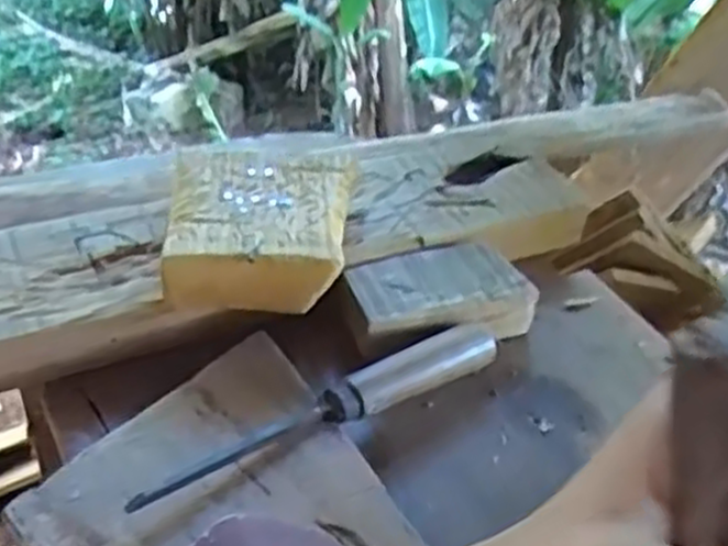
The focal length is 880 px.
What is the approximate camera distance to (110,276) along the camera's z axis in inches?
21.22

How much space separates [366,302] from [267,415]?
10.4cm

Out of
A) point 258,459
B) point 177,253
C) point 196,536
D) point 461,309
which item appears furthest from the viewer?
point 461,309

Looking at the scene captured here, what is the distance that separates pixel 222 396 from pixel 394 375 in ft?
0.315

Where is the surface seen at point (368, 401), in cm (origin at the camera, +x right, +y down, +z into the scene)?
(0.3, 7.0, 48.0)

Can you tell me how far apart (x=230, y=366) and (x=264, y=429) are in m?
0.059

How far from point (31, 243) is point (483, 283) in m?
0.287

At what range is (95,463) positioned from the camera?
0.436 meters

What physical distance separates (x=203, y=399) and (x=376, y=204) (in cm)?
20.7

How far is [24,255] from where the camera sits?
552 mm

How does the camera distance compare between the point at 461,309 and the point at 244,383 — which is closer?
the point at 244,383

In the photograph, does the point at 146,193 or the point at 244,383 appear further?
the point at 146,193

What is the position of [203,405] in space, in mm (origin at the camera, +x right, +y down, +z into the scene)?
(-85, 71, 472)

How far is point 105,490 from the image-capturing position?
0.426m

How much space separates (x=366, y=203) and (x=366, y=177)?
0.095 feet

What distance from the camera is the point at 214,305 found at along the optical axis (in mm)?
515

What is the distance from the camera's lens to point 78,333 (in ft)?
1.660

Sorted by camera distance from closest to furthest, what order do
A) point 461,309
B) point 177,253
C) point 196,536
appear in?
point 196,536, point 177,253, point 461,309

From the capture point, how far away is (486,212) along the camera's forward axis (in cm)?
62.5

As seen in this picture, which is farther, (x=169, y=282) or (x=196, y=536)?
(x=169, y=282)

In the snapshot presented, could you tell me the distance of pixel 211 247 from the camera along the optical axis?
1.645 feet

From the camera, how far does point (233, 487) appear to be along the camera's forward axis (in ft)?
1.421

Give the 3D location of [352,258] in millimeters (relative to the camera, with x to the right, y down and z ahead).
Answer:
(-7, -9, 572)
